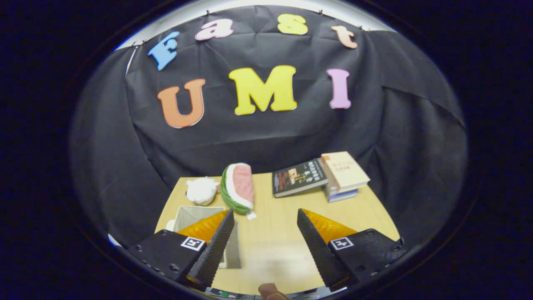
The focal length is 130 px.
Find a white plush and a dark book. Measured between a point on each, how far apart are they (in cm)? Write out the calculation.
White plush: at (202, 191), depth ≈ 54.4 cm
Dark book: at (299, 177), depth ≈ 63.0 cm
Gap across the image ≈ 46.0 cm
Depth gap = 63.0 - 54.4 = 8.6 cm
Total distance = sqrt(gap across the image^2 + depth gap^2) = sqrt(46.0^2 + 8.6^2) = 46.8 cm
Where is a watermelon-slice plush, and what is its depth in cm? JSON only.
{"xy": [239, 187], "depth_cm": 53.2}
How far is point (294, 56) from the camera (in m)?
0.566
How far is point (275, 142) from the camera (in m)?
0.823
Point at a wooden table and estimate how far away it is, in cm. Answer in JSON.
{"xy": [270, 241], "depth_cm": 39.9}
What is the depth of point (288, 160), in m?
0.895
